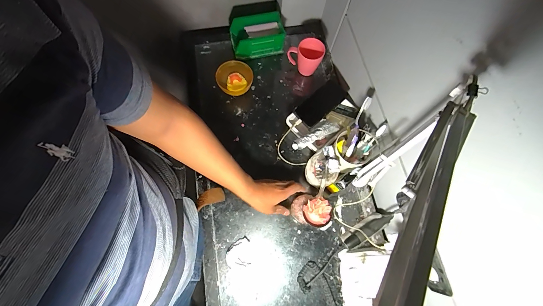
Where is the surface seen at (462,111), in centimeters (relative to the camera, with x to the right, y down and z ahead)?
(22.5, -4.9, 29.5)

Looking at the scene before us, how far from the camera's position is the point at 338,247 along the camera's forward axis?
671 millimetres

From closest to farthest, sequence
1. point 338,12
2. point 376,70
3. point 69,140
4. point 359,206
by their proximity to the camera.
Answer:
point 69,140 → point 376,70 → point 359,206 → point 338,12

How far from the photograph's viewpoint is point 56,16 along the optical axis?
203mm

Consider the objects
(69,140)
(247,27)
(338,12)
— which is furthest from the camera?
(338,12)

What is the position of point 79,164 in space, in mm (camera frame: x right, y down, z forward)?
(-173, 10, 227)

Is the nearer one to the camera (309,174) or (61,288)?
(61,288)

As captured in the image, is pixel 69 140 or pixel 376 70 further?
pixel 376 70

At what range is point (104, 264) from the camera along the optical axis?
28.0 centimetres

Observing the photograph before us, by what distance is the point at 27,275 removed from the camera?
19.9 cm

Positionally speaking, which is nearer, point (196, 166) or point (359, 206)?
point (196, 166)

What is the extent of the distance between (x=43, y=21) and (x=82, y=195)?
0.15m

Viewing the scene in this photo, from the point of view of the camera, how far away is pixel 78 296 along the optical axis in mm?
251

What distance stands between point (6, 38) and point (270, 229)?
23.75 inches

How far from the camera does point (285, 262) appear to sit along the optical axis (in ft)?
2.14

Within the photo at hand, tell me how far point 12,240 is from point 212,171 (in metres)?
0.34

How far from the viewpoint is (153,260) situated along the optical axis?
1.128 ft

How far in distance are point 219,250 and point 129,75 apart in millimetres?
492

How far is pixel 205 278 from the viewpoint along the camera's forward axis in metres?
0.64

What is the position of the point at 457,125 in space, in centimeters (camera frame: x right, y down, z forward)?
(22.1, -3.3, 29.8)

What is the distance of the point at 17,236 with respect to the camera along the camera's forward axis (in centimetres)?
18.8

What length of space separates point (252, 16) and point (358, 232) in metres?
0.70

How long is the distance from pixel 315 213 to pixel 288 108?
0.34m
